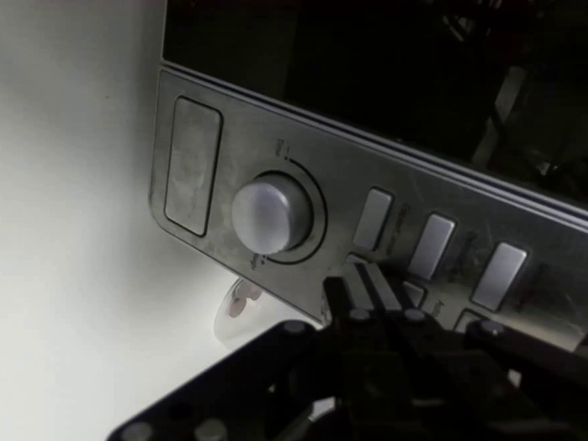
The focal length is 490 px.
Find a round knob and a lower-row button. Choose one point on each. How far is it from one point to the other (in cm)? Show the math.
Round knob: pixel (269, 216), depth ≈ 17.2 cm
Lower-row button: pixel (357, 258), depth ≈ 16.7 cm
Difference across the image ≈ 3.4 cm
Depth difference = 17.2 - 16.7 = 0.5 cm
Straight-line distance = sqrt(difference across the image^2 + depth difference^2) = sqrt(3.4^2 + 0.5^2) = 3.4 cm
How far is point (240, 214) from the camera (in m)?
0.179
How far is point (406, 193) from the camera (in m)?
0.151
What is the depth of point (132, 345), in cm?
29.1
